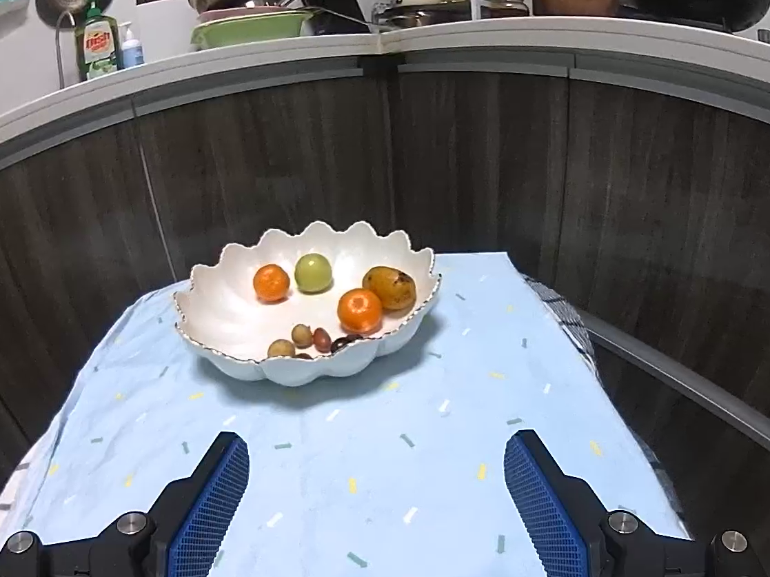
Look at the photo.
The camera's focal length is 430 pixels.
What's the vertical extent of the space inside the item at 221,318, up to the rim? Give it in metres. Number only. 0.059
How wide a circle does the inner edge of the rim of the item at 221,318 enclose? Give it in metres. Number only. 0.265
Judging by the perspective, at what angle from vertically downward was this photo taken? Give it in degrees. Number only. 61
